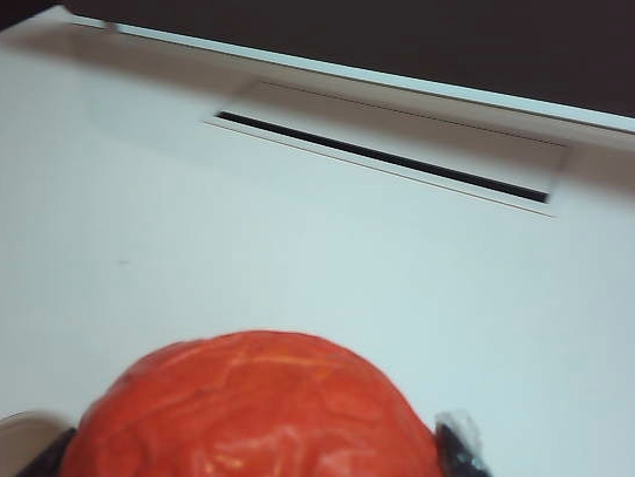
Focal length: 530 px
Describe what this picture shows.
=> A rounded, wrinkled red-orange object fills the bottom of the view, in front of a plain white surface with a narrow dark slot near its far edge.
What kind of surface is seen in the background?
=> It is a smooth, plain white surface, like a tabletop, with a slotted panel set into it.
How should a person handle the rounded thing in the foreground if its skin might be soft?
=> Hold it gently and squeeze no more than needed, so that it isn't torn or crushed.
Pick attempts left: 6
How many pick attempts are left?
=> 6 pick attempts
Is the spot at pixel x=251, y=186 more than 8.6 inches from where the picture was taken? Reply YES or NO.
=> YES
